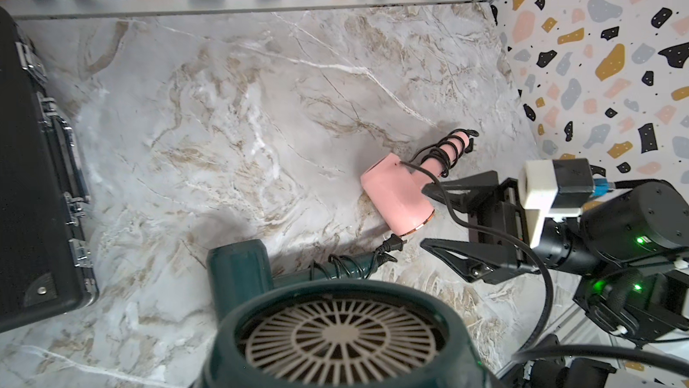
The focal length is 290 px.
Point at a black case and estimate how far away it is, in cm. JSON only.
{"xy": [12, 266], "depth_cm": 26.9}
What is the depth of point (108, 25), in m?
0.374
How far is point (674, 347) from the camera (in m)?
0.307
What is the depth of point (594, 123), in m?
0.643
